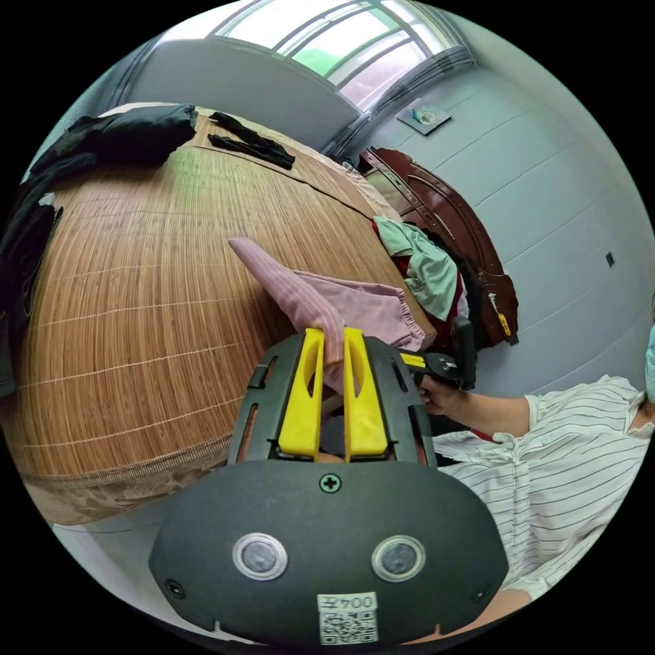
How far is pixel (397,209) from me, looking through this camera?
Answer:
1.57 metres from the camera.
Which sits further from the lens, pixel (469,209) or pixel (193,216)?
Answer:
The farther one is pixel (469,209).
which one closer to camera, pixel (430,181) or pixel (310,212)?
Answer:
Pixel (310,212), it seems.
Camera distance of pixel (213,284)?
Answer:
It's about 0.27 metres away.
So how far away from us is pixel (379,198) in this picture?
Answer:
I'd say 1.52 metres.
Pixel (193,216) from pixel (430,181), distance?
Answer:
The distance is about 2.15 metres.
